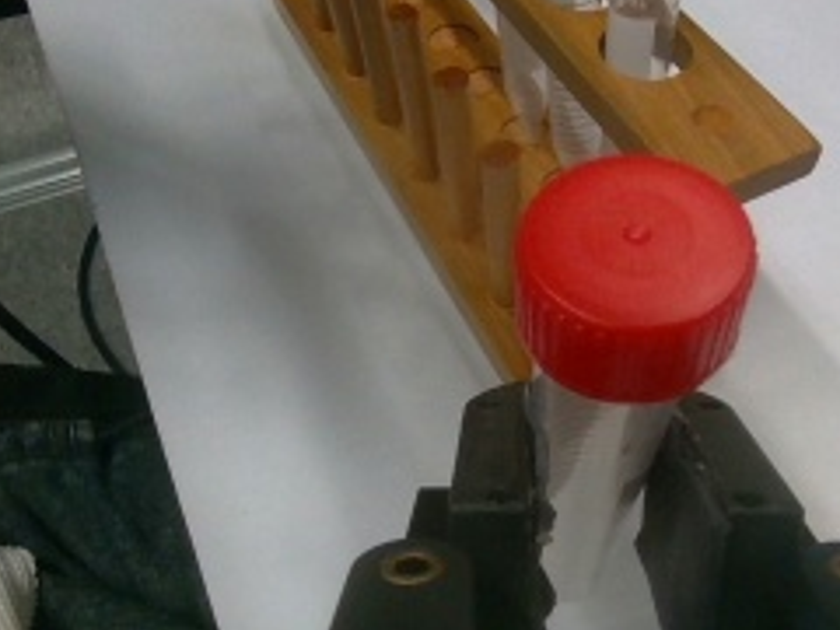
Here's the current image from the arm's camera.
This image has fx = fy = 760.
Sorting detections by x descending, would the red cap at (635,246) come before or after an object sitting exactly at the image centre?
A. before
B. after
A

If the image is split into two equal columns numbered 0 and 1 from the left, which holds the red cap at (635,246), column 1 or column 0?
A. column 1
B. column 0
A

